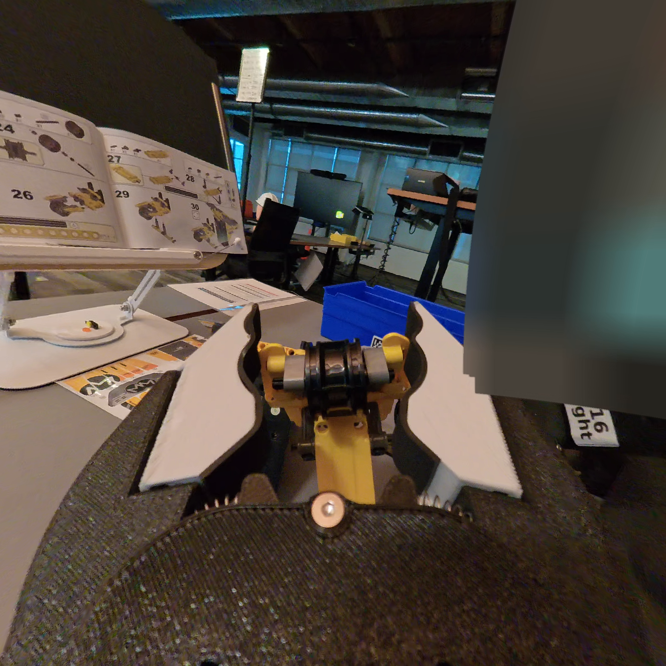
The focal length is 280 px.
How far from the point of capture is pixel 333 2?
230.8cm

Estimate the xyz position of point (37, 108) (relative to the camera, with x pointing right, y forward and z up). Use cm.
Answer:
(-27.0, 25.6, 20.6)

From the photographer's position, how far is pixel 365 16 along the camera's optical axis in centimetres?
316.0

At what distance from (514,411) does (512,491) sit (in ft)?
0.08

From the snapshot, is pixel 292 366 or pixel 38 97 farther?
pixel 38 97

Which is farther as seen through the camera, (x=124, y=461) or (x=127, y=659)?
(x=124, y=461)

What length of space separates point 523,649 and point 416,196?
180.8 cm

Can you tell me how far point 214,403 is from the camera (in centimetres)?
7.8

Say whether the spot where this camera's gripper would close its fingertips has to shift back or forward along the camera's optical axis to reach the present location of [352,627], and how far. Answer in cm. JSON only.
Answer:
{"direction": "back", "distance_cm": 11.3}

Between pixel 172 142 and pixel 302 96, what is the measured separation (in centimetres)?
589.3

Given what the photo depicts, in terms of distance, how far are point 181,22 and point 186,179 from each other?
573.7cm

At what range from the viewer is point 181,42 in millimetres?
374

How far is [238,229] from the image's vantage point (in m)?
0.46

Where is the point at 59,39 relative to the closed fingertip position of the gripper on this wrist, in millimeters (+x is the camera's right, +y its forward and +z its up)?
(-264, 117, 269)

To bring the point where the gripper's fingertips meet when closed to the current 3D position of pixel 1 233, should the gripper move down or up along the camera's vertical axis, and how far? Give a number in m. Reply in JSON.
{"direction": "up", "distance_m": 0.070}

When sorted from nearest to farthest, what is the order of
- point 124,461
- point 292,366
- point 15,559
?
point 124,461, point 292,366, point 15,559

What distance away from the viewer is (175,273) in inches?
128.13

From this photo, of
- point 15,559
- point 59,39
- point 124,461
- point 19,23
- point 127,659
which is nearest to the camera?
point 127,659

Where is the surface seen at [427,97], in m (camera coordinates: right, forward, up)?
(1.322, 3.908, 3.291)

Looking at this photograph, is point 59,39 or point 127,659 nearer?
point 127,659

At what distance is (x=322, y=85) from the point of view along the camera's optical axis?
4.34 meters

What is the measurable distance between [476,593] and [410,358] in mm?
71

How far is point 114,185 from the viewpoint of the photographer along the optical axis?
0.31 meters

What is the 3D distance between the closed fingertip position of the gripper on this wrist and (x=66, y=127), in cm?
34.0

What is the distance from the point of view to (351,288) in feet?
2.13

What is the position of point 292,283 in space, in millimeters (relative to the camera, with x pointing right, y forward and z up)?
(-541, 3772, 667)

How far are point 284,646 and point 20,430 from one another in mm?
331
